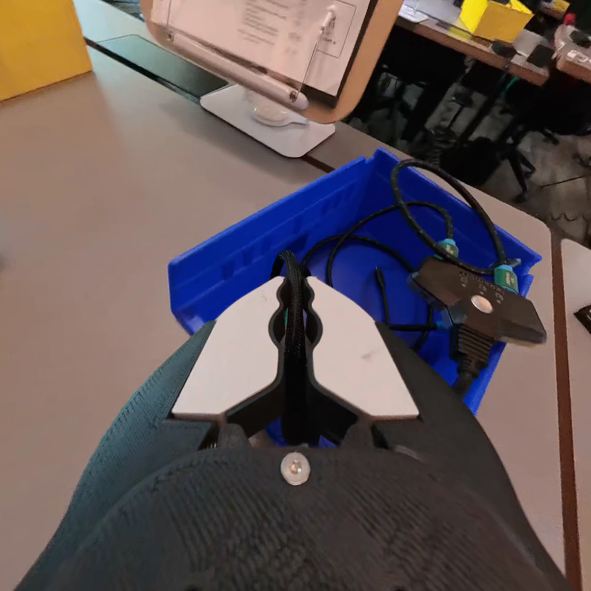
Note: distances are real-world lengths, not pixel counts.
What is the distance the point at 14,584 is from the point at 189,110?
587 mm

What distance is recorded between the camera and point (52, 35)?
37.4 cm

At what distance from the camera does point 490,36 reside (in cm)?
110.4

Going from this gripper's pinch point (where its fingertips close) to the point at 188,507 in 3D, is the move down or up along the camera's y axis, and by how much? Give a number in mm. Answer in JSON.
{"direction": "down", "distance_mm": 46}

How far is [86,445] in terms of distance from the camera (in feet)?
0.647

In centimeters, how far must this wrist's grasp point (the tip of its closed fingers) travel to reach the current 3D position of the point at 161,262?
21.4

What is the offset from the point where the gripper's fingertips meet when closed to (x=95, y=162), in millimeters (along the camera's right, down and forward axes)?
(-277, -177, 200)

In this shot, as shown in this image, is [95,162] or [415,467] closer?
[415,467]

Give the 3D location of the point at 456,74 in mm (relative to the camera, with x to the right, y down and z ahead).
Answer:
(766, -1055, 1181)

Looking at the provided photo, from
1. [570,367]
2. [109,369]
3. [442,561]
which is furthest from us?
[570,367]

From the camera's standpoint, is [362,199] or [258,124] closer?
[362,199]

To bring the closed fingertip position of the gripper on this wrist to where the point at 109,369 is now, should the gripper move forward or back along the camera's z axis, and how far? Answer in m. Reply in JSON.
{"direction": "forward", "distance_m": 0.081}

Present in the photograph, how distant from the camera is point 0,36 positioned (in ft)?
1.085

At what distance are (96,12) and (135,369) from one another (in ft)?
2.752

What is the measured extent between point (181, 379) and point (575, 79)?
1.817 meters

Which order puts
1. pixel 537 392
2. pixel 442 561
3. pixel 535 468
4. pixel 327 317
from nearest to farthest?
pixel 442 561 → pixel 327 317 → pixel 535 468 → pixel 537 392

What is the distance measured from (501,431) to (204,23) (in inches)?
23.79

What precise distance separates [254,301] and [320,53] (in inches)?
14.21

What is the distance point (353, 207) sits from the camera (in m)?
0.345

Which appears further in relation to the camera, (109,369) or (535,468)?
(535,468)

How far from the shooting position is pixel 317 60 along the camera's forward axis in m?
0.307

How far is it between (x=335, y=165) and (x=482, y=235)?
10.80 inches

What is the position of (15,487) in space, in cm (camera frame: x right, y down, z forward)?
(-20.2, 13.8, 17.9)

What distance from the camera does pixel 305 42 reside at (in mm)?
303

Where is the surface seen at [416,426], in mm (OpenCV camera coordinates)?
(30, 32, 61)

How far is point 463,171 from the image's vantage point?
1688mm

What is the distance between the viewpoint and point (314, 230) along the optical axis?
11.94 inches
